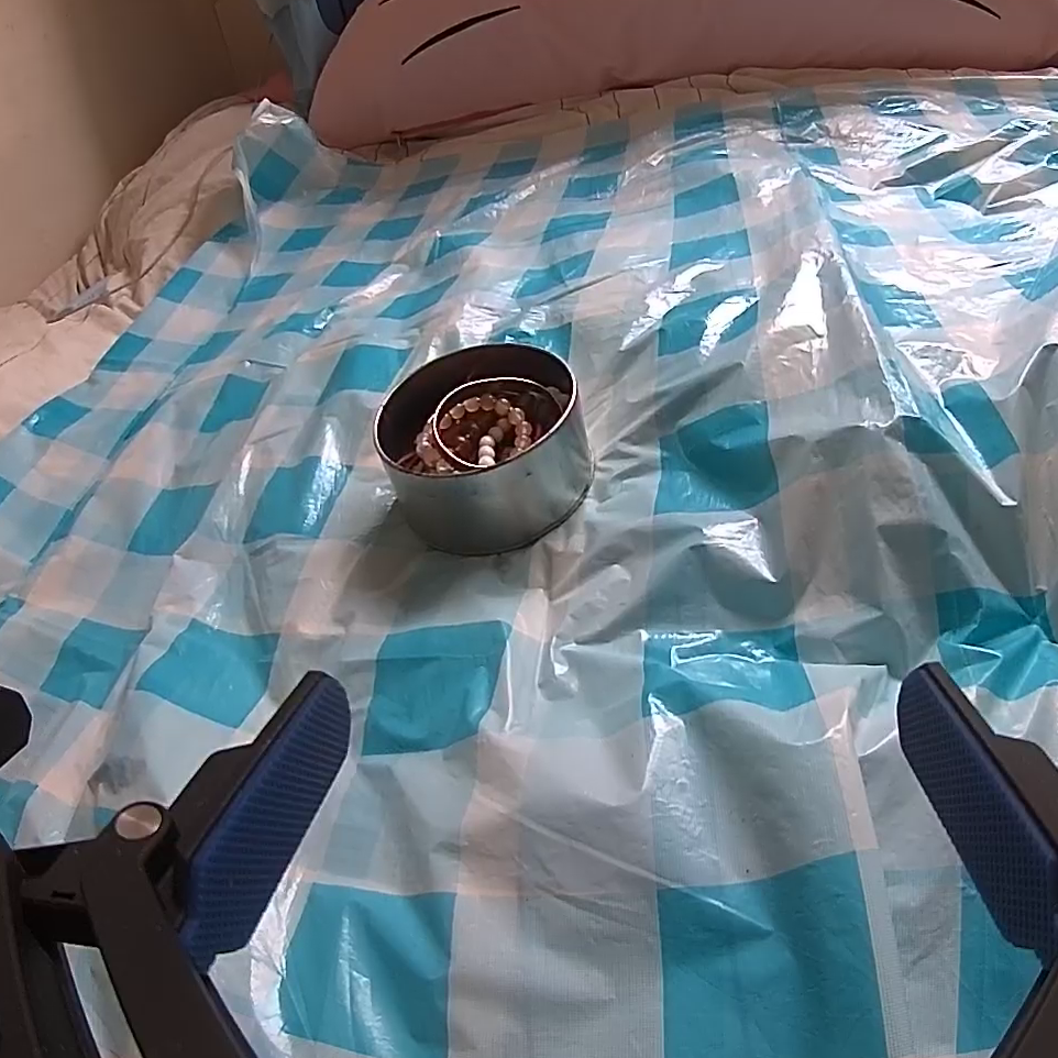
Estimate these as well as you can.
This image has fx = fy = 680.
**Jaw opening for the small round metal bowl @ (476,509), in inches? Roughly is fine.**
3

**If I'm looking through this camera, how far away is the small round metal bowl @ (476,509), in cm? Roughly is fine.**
28

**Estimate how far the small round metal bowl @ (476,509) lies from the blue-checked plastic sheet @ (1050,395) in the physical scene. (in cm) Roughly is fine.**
25

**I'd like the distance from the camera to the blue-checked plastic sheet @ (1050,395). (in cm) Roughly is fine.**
24

